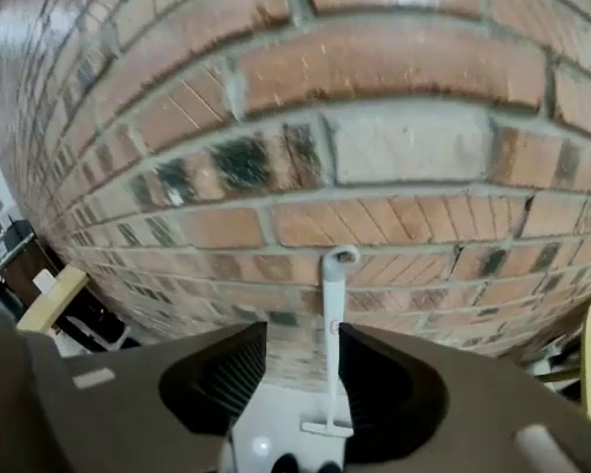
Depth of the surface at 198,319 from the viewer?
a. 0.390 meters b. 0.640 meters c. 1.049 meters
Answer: a
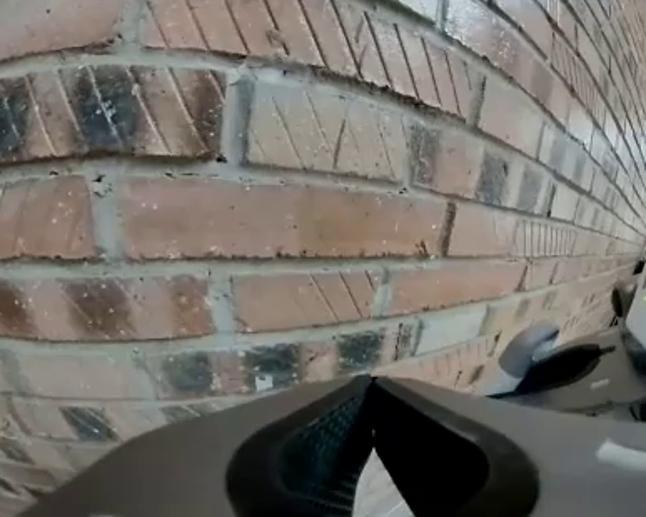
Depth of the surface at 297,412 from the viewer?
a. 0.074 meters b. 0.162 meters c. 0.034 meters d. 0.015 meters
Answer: a
